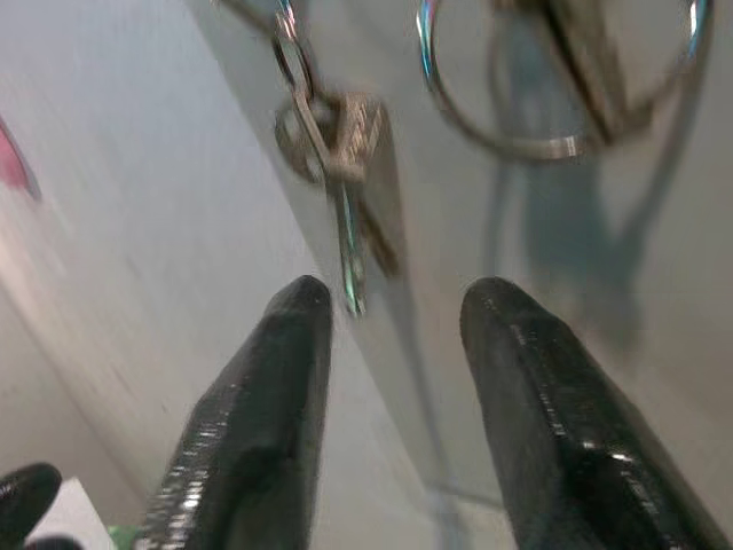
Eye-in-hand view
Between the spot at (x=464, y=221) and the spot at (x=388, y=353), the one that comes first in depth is the spot at (x=464, y=221).
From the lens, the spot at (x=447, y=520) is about 179 millimeters away.
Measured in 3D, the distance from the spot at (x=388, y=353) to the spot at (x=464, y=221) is 62 millimeters.
